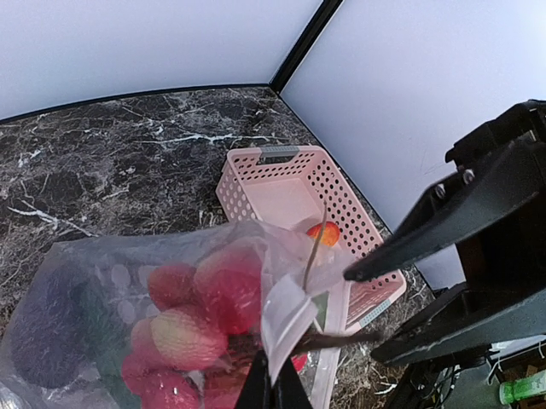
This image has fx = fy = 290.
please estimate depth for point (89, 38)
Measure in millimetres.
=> 364 mm
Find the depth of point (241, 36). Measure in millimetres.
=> 580 mm
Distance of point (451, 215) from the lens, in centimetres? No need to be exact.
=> 8 cm
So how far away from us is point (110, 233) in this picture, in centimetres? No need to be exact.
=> 34 cm
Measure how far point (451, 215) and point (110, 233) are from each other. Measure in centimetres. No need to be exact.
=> 37 cm
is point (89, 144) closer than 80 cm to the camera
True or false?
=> True
